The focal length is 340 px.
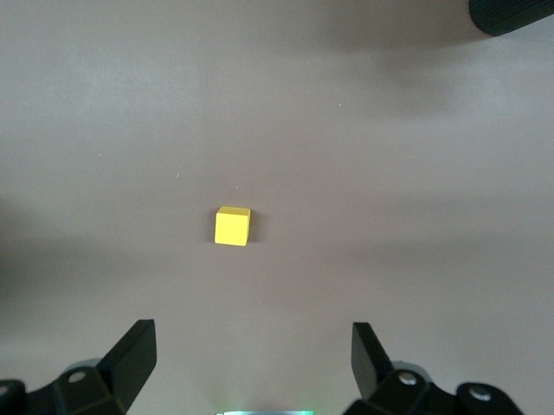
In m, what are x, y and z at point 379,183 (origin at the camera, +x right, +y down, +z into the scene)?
(0.166, -0.042, 0.553)

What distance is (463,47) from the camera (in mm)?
504

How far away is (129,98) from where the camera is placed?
20.62 inches

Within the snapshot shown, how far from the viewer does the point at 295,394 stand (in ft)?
2.135

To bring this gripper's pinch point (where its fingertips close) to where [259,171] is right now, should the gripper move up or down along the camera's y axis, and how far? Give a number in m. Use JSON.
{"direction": "up", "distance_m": 0.121}

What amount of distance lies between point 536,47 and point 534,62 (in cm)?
2.1

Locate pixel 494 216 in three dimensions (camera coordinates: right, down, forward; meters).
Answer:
(0.366, 0.013, 0.565)

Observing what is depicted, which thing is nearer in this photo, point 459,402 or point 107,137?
point 459,402

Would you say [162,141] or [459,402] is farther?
[162,141]

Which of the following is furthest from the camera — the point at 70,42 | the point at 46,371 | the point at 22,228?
the point at 46,371

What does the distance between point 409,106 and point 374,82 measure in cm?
6.7

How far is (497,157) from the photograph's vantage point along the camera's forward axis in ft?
1.779

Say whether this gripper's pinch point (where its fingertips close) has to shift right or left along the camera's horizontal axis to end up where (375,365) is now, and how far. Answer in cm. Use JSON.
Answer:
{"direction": "right", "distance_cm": 4.4}

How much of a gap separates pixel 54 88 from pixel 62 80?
1.8 centimetres

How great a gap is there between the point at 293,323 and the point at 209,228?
23.4cm

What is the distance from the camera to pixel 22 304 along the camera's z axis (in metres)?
0.608

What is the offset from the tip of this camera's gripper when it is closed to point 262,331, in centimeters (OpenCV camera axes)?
(-2.0, 16.7, 45.4)

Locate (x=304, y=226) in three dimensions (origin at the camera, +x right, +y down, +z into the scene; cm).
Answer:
(4.3, 3.1, 57.1)

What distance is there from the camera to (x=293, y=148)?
1.774ft

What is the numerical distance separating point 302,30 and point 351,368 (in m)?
0.599

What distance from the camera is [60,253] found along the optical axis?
0.584 meters

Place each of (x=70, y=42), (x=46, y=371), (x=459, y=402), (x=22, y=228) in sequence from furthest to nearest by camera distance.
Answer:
(x=46, y=371), (x=22, y=228), (x=70, y=42), (x=459, y=402)

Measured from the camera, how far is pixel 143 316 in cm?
61.3

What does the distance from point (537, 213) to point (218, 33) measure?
0.601m

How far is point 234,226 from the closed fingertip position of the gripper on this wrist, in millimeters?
366

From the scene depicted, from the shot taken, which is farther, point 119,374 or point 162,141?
point 162,141

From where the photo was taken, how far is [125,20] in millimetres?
498
